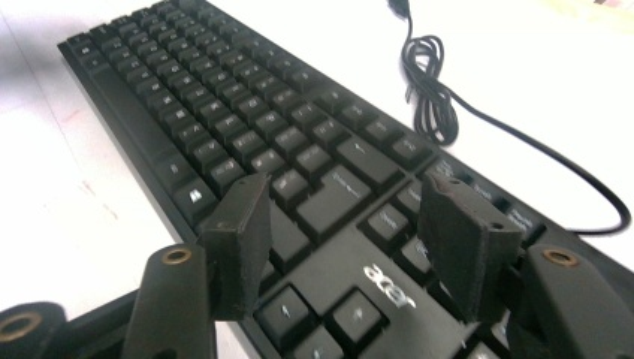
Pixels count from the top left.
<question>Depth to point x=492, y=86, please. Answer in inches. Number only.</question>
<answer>9.2</answer>
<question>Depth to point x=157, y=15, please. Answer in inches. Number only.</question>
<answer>11.0</answer>
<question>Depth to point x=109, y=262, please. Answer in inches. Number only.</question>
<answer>6.3</answer>
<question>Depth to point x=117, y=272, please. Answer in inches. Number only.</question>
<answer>6.1</answer>
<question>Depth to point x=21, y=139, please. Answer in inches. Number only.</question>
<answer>8.6</answer>
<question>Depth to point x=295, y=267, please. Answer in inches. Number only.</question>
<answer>5.4</answer>
